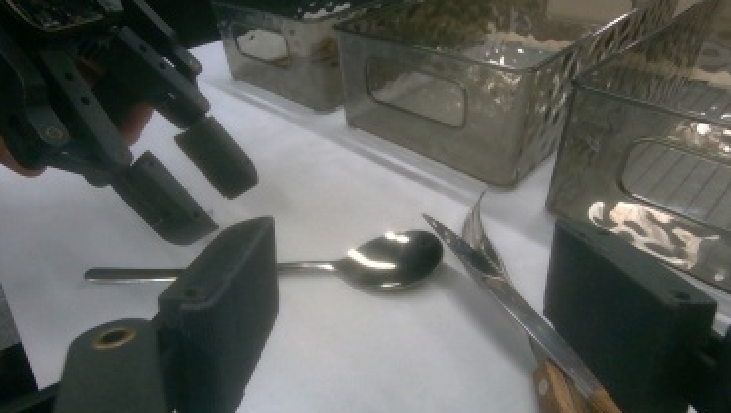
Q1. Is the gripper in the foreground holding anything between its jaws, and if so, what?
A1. No, nothing is gripped

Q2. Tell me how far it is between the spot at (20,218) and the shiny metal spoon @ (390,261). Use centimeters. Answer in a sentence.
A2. Taking depth into account, the spot at (20,218) and the shiny metal spoon @ (390,261) are 24.1 centimetres apart.

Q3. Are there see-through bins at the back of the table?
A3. Yes, there are

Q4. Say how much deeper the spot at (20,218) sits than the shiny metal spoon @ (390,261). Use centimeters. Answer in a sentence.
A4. The difference in camera distance, the spot at (20,218) minus the shiny metal spoon @ (390,261), is 6.6 centimetres.

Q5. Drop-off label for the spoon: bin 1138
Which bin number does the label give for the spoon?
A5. The label says the spoon goes in bin 1138.

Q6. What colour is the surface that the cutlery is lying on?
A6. White

